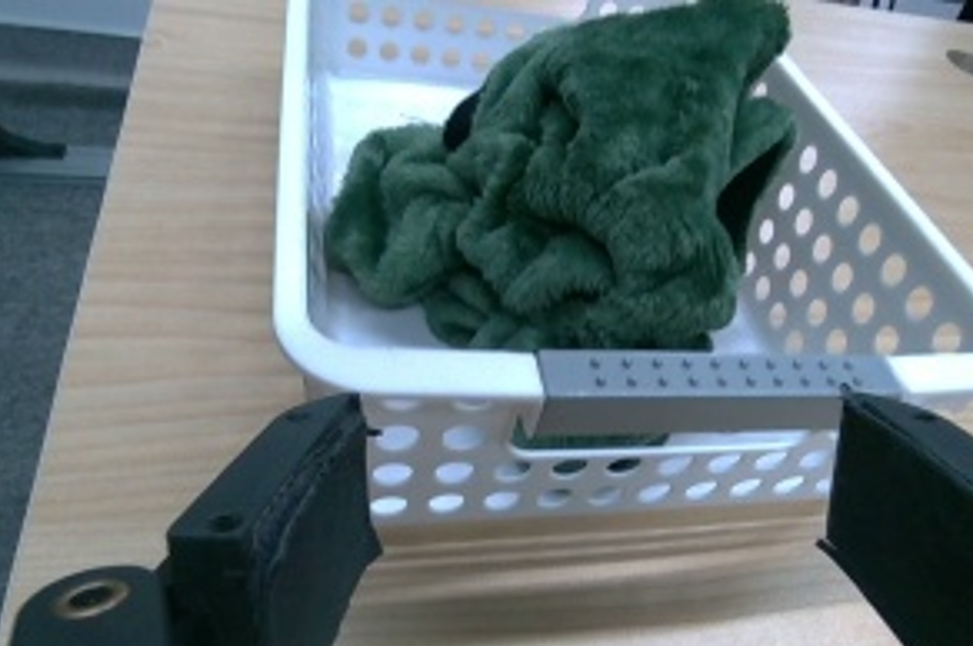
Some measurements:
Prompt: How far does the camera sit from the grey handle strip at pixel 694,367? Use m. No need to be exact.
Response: 0.14

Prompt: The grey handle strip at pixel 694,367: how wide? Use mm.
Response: 16

